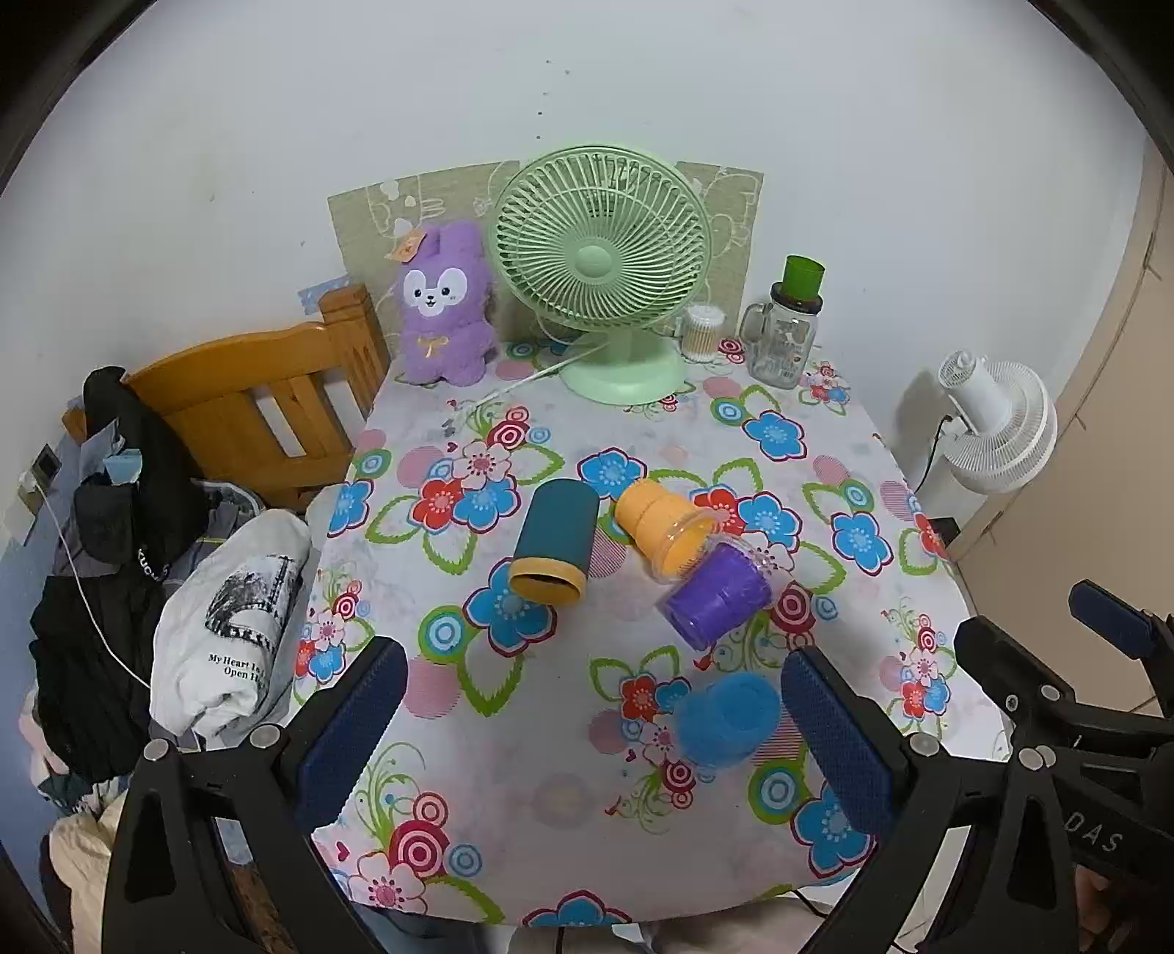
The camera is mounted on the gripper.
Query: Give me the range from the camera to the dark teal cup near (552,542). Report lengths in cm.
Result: 37.1
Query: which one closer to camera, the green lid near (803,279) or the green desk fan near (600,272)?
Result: green desk fan
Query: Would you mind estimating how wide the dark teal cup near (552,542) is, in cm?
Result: 6.4
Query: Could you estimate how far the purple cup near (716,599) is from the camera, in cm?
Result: 33.8
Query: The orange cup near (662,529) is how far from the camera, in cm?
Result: 37.3
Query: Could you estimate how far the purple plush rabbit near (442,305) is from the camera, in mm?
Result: 511
